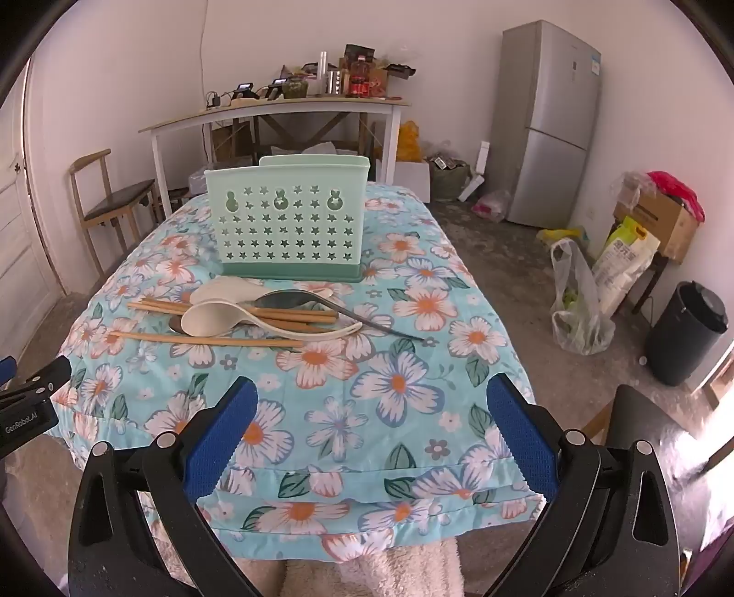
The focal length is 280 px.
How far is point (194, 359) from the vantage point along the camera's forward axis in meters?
0.218

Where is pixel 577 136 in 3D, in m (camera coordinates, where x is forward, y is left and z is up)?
(1.333, -1.421, 1.159)

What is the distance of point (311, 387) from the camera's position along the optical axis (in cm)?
21.5

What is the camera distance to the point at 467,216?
1.833m

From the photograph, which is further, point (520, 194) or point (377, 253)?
point (520, 194)

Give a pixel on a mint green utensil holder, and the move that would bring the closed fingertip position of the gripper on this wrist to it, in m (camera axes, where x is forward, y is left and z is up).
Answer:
(287,221), offset (0.160, 0.097, 0.125)

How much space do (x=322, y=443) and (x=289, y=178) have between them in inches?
9.65

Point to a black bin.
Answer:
(688,331)

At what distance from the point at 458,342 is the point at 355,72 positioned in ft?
4.770

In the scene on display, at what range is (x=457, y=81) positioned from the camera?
1608mm

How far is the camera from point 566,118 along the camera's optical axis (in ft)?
4.134

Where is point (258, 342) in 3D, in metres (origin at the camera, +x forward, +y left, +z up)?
(0.242, 0.107, -0.037)

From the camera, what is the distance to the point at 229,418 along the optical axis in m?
0.080

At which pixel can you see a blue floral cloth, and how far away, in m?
(399,381), 0.226 m

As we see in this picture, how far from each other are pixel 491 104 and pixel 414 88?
63.9cm

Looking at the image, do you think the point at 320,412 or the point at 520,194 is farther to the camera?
the point at 520,194

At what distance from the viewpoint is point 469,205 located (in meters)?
2.012

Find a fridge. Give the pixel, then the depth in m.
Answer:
[546,124], 1.317 m

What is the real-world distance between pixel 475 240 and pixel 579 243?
2.913 ft

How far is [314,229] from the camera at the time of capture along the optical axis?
0.987 ft

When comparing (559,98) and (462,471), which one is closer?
(462,471)
